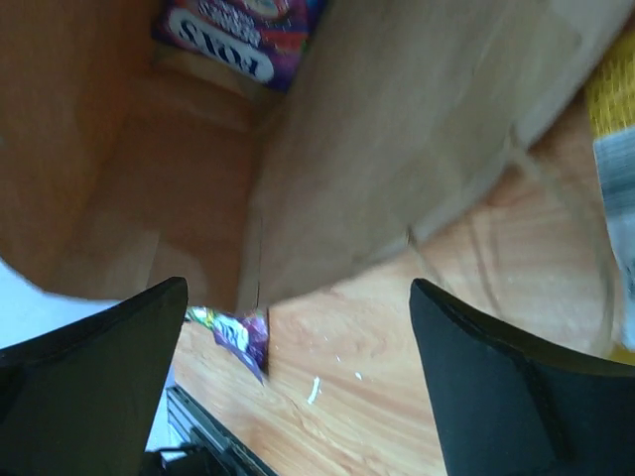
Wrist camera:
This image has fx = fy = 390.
> How far is the point at (565,133) from me, looking through this camera? Report lengths in mm.
168 mm
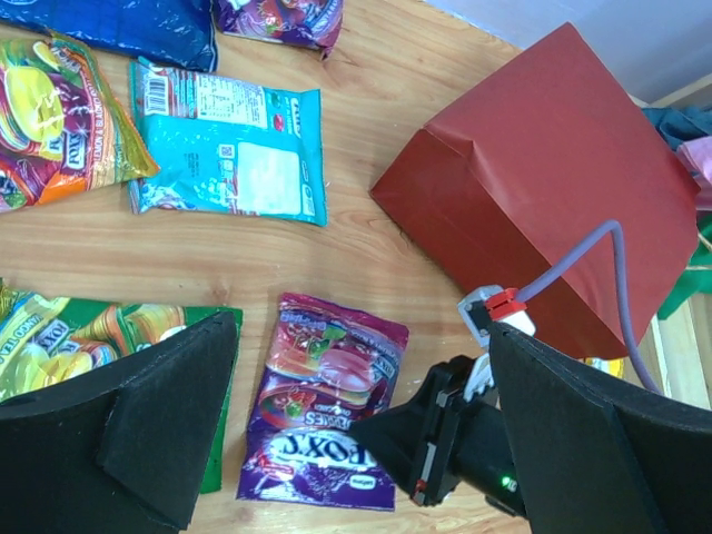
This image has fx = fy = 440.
> How far is the point at (65,126) from me, looking through this camera? Report lengths in mm.
308 mm
